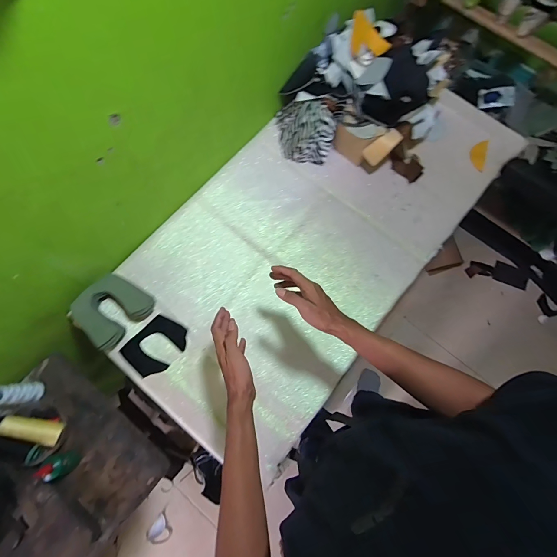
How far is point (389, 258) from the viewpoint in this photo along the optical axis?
0.862 meters

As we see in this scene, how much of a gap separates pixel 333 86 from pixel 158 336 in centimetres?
77.9

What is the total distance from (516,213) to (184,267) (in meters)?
1.369

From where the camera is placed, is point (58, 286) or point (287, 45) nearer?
point (58, 286)

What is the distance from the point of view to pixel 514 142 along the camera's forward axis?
3.091ft

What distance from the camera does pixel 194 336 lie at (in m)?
0.786

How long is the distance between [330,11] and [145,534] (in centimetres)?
185.2

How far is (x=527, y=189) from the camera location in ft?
3.729

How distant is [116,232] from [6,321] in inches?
11.02

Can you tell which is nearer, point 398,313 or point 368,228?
point 368,228

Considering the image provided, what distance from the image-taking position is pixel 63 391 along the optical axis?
74.5 centimetres

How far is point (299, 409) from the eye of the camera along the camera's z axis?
0.750m

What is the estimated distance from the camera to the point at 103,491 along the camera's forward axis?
0.684m

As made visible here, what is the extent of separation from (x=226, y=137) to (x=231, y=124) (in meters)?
0.034

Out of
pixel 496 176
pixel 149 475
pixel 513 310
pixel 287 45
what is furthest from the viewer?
pixel 513 310

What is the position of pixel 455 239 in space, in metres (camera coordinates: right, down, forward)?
(0.911, -0.202, 1.657)

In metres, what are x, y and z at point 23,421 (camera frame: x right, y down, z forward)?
(-0.521, 0.292, 0.658)

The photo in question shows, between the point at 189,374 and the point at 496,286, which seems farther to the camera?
the point at 496,286

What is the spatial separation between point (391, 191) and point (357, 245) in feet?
0.630

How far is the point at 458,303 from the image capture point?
5.152ft

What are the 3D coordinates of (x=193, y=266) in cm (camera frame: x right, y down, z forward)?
(-22.2, -3.2, 84.0)

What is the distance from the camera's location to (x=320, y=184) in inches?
36.18

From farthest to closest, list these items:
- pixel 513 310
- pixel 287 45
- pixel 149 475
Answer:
pixel 513 310, pixel 287 45, pixel 149 475
